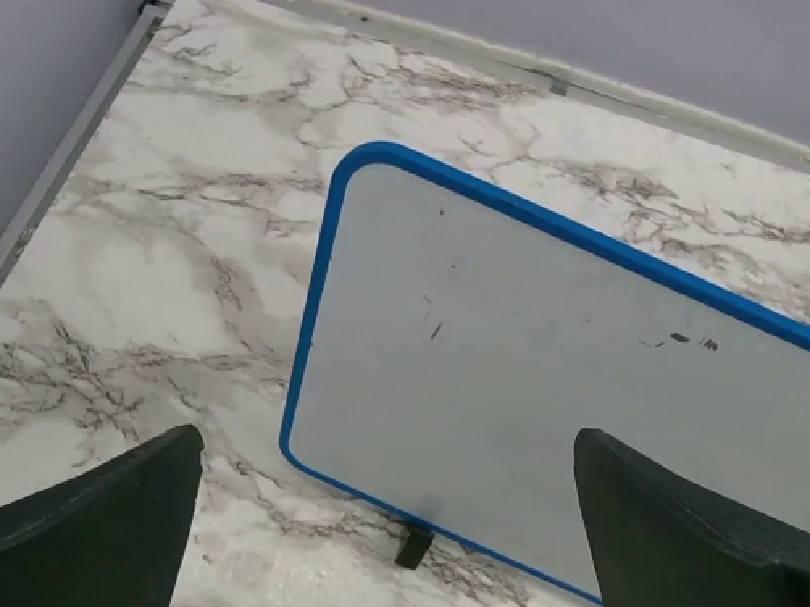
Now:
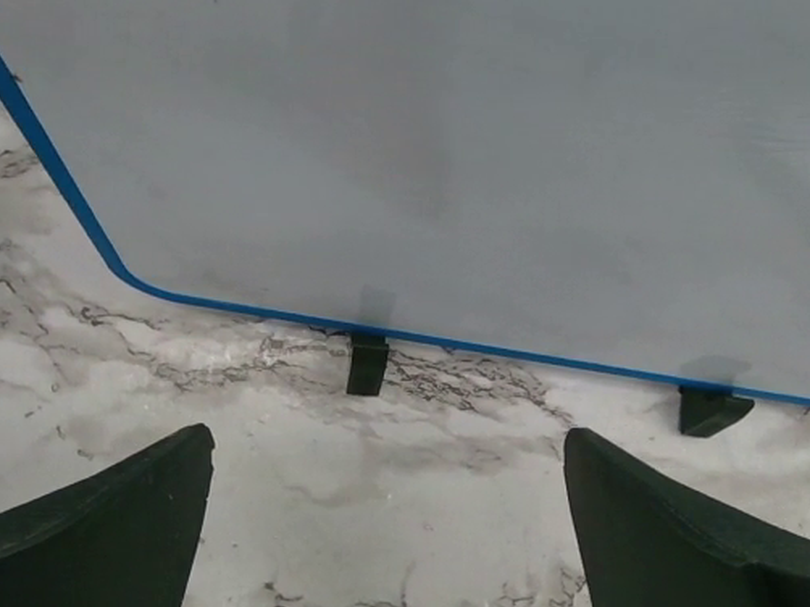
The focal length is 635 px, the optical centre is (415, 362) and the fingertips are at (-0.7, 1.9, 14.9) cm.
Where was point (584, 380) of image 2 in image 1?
[555, 596]
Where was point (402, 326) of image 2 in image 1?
[443, 524]
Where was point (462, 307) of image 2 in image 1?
[488, 520]
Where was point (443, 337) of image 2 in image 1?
[468, 538]
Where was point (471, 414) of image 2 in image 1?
[474, 601]
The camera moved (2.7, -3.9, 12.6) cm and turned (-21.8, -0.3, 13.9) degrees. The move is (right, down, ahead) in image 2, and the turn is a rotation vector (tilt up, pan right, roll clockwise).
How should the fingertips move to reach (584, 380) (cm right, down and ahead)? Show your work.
Same point in image 1: (555, 596)
Lens distortion: small
With the camera's turn undone = (555, 596) rotated by (21.8, 0.3, -13.9) degrees = (572, 309)
Shift in y = 309 - 380 = -71 px
Pixels from centre = 309 - 362 = -53 px
Depth = (focal length * move down - pixels from centre * move ahead) / shift = (635 * (-3.9) - (-53) * 12.6) / (-71) = (-2476.5 - (-667.8)) / (-71) = -1808.7 / (-71) = 25.5 cm
Right of the camera = (x - centre x) * depth / focal length = (584 - 415) * 25.5 / 635 = 6.8 cm
Down from the camera = (y - centre y) * depth / focal length = (380 - 362) * 25.5 / 635 = 0.7 cm
From the fingertips = (right, down, depth) - fingertips = (6.8, 0.7, 25.5) - (-0.7, 1.9, 14.9) = (7.5, -1.2, 10.6) cm
If I closed now, would that point be between the fingertips? no
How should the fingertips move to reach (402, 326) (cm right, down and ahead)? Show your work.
Same point in image 1: (443, 524)
Lens distortion: small
With the camera's turn undone = (443, 524) rotated by (21.8, 0.3, -13.9) degrees = (454, 269)
Shift in y = 269 - 326 = -57 px
Pixels from centre = 269 - 362 = -93 px
Depth = (focal length * move down - pixels from centre * move ahead) / shift = (635 * (-3.9) - (-93) * 12.6) / (-57) = (-2476.5 - (-1171.8)) / (-57) = -1304.7 / (-57) = 22.9 cm
Right of the camera = (x - centre x) * depth / focal length = (402 - 415) * 22.9 / 635 = -0.5 cm
Down from the camera = (y - centre y) * depth / focal length = (326 - 362) * 22.9 / 635 = -1.3 cm
From the fingertips = (right, down, depth) - fingertips = (-0.5, -1.3, 22.9) - (-0.7, 1.9, 14.9) = (0.2, -3.2, 8.0) cm
If I closed now, would that point be between the fingertips? no
